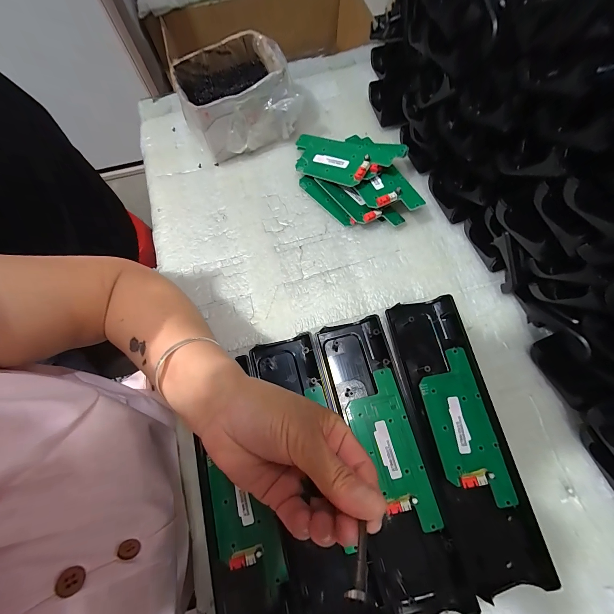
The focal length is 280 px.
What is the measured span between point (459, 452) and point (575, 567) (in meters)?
0.12

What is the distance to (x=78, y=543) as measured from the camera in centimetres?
14.4

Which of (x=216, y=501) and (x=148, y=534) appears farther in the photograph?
(x=216, y=501)

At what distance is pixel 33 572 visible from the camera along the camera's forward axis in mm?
127

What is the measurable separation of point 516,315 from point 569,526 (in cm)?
19.1

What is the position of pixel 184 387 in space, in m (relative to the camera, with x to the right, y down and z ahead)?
(-0.087, 0.057, 0.197)

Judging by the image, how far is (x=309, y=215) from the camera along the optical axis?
1.181ft

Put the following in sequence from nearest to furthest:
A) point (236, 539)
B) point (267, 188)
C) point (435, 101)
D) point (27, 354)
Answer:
1. point (27, 354)
2. point (236, 539)
3. point (435, 101)
4. point (267, 188)

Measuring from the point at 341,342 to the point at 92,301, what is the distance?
229mm

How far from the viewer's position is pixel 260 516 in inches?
9.79

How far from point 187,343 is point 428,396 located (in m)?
0.23

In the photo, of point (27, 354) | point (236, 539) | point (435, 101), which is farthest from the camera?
point (435, 101)

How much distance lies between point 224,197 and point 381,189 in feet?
0.65

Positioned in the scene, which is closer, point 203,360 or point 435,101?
point 203,360

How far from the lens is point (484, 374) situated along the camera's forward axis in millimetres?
289

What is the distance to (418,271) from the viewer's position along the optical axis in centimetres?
33.3

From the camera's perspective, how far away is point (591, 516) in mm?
253

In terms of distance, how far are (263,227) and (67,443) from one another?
0.914 feet

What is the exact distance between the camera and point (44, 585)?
0.13 meters

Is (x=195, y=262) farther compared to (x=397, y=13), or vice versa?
(x=397, y=13)

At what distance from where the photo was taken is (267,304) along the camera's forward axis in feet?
1.06

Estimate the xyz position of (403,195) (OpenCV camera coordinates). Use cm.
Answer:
(10.7, -12.4, 32.5)

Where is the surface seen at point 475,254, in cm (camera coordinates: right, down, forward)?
(19.3, -6.0, 33.4)
